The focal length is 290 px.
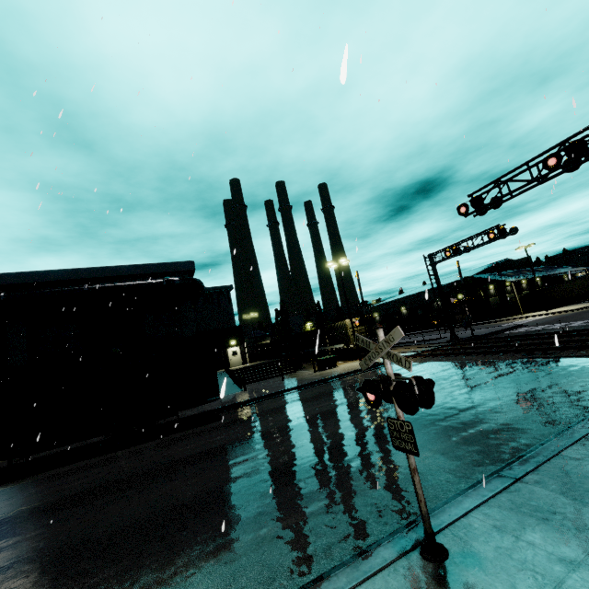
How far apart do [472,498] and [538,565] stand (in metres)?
1.33

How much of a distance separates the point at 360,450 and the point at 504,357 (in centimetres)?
1293

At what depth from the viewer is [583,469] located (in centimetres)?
472

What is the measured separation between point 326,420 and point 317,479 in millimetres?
4749

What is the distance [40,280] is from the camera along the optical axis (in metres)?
18.8

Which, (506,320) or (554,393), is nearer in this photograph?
(554,393)

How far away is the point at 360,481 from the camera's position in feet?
20.7

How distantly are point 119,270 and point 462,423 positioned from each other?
21.8m

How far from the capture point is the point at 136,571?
16.1 ft

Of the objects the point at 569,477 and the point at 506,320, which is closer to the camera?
the point at 569,477

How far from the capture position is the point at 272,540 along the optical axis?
4.97 metres

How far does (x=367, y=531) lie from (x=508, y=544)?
1.98 m

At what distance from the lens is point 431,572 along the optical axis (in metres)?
3.41

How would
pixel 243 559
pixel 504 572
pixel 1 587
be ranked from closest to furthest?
pixel 504 572 < pixel 243 559 < pixel 1 587

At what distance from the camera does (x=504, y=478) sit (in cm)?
489

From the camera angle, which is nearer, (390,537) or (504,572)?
(504,572)

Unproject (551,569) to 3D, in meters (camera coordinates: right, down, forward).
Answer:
(2.75, 2.94, 3.15)

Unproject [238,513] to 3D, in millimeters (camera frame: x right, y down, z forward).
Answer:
(-1145, 4497, 6059)

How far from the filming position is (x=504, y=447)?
6.48m

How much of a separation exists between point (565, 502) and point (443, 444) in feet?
10.7

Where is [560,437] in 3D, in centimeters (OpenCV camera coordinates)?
(528, 283, 583)

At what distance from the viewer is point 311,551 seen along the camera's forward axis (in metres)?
4.53

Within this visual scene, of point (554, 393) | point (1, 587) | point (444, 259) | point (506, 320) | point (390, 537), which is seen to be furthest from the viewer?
point (506, 320)
